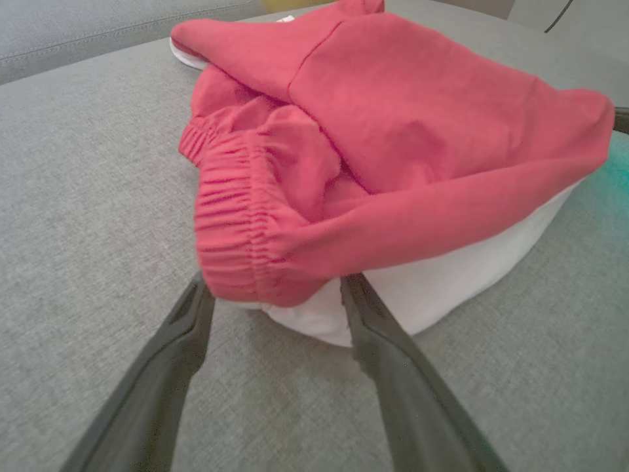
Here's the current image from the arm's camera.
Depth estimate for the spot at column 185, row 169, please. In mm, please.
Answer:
162 millimeters
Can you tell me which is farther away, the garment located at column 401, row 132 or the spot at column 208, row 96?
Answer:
The spot at column 208, row 96
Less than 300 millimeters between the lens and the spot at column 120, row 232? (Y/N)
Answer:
Y
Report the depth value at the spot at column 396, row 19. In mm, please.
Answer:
146 millimeters
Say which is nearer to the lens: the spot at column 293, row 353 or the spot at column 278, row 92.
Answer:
The spot at column 293, row 353
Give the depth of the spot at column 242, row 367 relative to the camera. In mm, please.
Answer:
107 millimeters
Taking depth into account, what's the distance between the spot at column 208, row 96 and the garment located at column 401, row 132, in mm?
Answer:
94 millimeters
